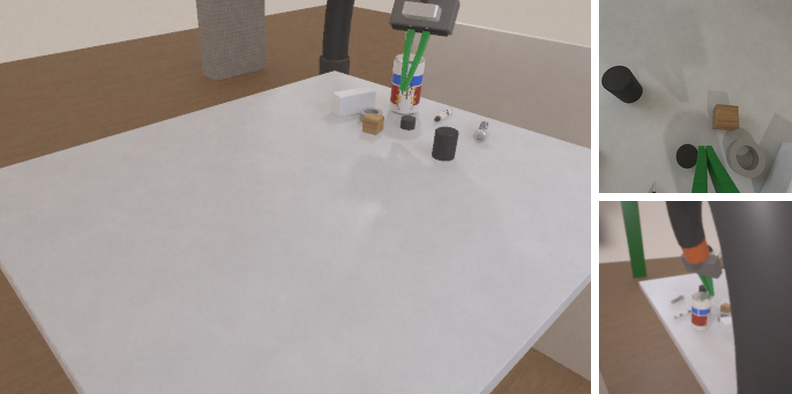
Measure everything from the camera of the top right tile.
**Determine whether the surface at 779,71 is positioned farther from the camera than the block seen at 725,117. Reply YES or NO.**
YES

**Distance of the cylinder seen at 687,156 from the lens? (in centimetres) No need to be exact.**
18 cm

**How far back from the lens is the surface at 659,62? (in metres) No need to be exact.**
0.26 m

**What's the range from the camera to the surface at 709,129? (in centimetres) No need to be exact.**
22 cm

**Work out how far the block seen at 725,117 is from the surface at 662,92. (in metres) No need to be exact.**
0.12 m

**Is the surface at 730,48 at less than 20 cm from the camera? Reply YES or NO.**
NO

